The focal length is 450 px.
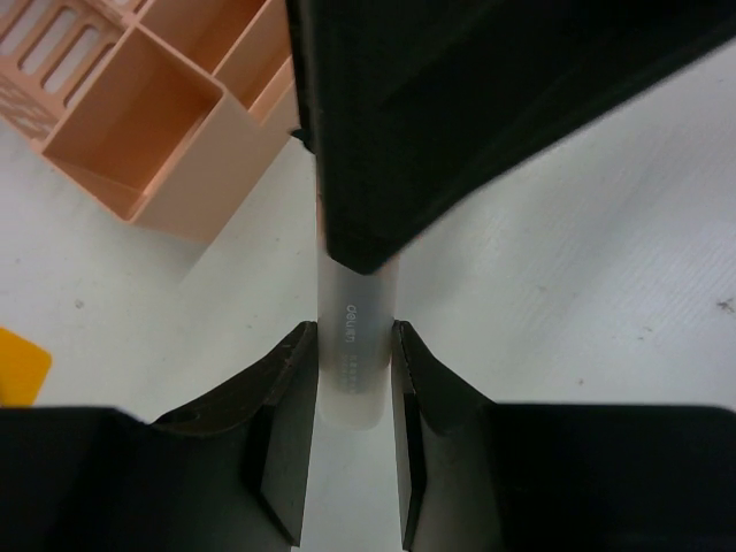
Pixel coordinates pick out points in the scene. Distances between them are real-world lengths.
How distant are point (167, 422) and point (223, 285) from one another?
9.41 inches

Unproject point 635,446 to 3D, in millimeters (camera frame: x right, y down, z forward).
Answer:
(19, 12, 32)

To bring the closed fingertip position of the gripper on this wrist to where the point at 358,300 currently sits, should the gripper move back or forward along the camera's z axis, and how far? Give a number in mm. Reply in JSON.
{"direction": "back", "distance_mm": 24}

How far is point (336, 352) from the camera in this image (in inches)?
5.36

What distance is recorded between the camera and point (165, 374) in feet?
0.98

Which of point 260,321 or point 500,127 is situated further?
point 260,321

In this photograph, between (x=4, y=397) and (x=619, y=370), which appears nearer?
(x=619, y=370)

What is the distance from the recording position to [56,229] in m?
0.31

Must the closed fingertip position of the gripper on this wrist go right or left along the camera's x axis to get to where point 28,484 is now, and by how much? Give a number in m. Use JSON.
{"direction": "left", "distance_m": 0.018}

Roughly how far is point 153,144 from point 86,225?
0.08 meters

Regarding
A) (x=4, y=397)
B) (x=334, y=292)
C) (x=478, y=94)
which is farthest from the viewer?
(x=4, y=397)

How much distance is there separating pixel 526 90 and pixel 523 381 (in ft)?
0.79

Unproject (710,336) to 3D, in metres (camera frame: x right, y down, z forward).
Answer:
(0.206, 0.033, 0.270)

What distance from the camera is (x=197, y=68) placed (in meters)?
0.21

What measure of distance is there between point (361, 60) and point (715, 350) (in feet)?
1.00

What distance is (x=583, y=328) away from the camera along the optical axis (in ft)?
0.91

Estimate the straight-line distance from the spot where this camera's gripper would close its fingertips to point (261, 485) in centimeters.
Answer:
7.8

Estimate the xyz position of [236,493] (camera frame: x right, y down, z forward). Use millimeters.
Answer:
(-19, 30, 63)

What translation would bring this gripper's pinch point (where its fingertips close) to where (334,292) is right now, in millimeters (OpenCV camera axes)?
(-4, -13, -24)

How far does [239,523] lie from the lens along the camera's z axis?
71 mm

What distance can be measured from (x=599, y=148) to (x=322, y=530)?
299 millimetres

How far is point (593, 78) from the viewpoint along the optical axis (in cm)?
6.1

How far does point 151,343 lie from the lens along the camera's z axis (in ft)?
0.99

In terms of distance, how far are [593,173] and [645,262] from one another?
64 millimetres

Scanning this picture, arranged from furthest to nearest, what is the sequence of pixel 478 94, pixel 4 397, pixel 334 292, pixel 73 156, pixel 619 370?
1. pixel 4 397
2. pixel 619 370
3. pixel 73 156
4. pixel 334 292
5. pixel 478 94

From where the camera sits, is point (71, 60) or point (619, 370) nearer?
point (619, 370)

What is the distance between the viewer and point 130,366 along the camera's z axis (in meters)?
0.30
